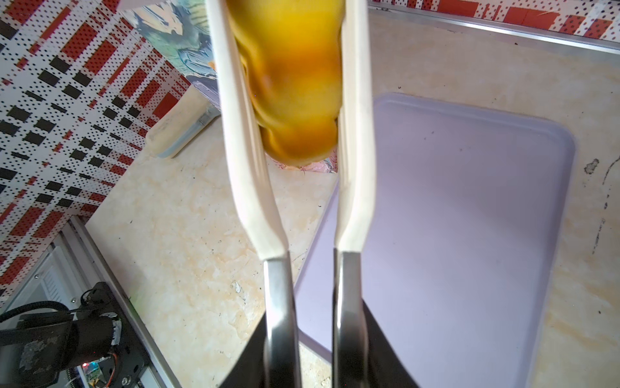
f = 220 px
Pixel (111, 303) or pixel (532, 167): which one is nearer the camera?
pixel (532, 167)
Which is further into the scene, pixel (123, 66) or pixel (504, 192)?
pixel (123, 66)
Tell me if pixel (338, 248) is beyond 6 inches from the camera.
No
